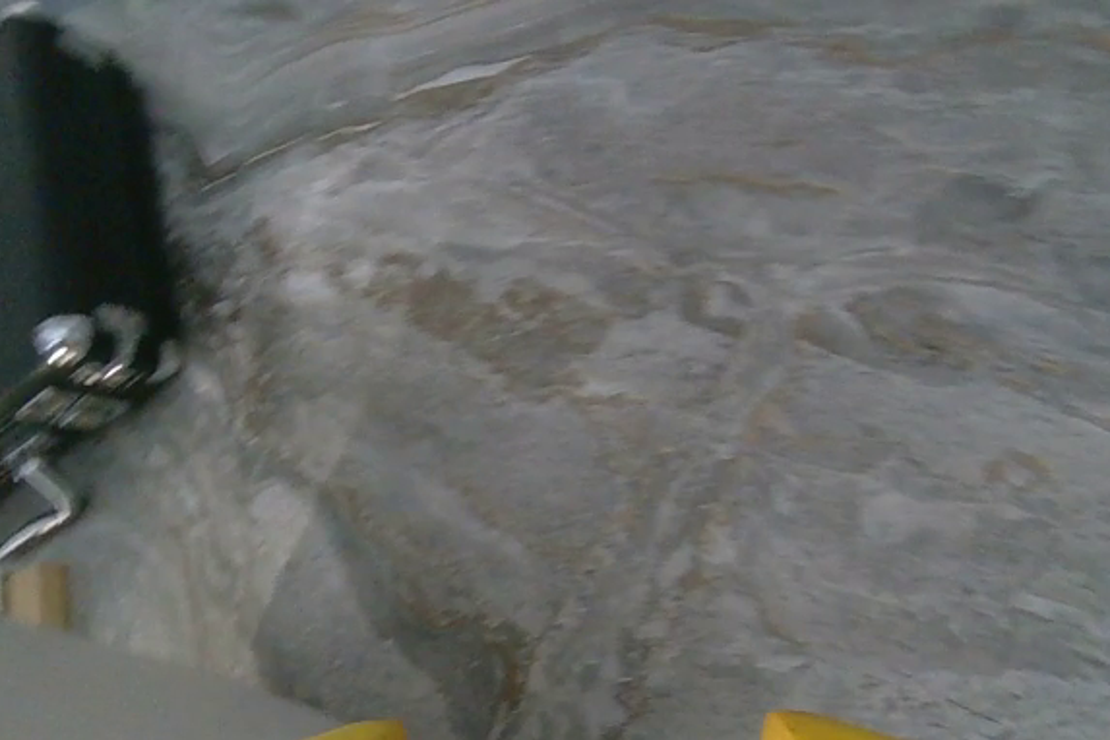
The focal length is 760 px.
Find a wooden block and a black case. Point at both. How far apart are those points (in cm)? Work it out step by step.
Wooden block: pixel (37, 589), depth ≈ 40.8 cm
Black case: pixel (62, 279), depth ≈ 34.0 cm
Offset in the image plane ≈ 16.4 cm
Depth offset = 40.8 - 34.0 = 6.8 cm
Distance = √(offset in the image plane² + depth offset²) = √(16.4² + 6.8²) = 17.8 cm
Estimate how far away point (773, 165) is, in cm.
25.1
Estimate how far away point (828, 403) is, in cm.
23.4
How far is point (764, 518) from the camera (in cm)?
24.0
